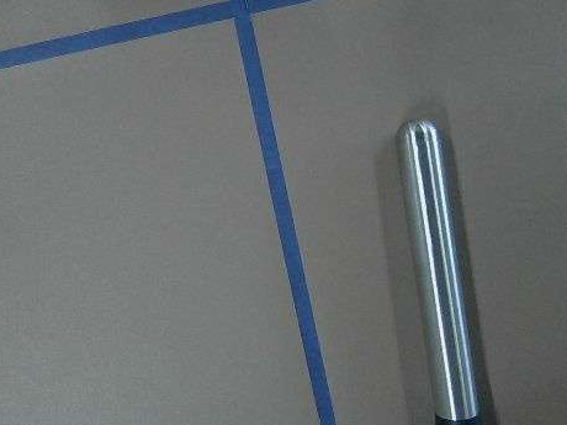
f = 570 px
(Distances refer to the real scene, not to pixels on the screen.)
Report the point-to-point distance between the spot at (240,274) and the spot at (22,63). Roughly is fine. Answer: 18 cm.
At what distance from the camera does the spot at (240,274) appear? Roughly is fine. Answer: 34 cm.
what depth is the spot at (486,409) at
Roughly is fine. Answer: 36 cm.
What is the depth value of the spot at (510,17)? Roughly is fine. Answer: 33 cm.
